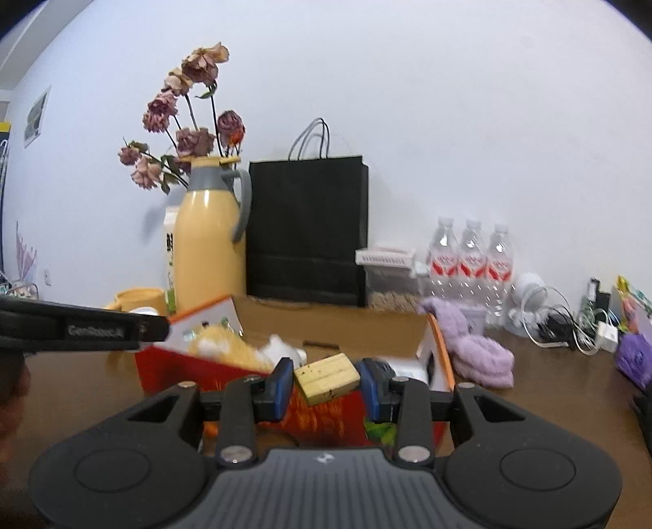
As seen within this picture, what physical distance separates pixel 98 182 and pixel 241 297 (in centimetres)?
91.8

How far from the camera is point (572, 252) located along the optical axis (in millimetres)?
527

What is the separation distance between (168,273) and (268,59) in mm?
606

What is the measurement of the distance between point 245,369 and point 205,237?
0.998ft

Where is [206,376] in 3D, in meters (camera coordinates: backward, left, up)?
(-0.257, 0.111, -0.077)

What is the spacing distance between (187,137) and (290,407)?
20.48 inches

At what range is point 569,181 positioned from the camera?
1.625ft

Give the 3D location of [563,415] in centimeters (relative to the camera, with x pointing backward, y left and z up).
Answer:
(-26.0, -28.6, -14.7)

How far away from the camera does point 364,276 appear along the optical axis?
571 millimetres

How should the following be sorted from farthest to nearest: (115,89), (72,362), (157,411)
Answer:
(115,89), (72,362), (157,411)

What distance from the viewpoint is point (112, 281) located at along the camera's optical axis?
0.908 metres

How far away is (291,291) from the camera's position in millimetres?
604

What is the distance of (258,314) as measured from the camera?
0.484 meters

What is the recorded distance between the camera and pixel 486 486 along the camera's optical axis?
0.042 m

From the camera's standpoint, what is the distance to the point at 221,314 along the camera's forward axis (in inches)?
17.88

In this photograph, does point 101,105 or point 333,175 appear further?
point 101,105

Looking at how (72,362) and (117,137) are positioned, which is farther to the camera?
(117,137)
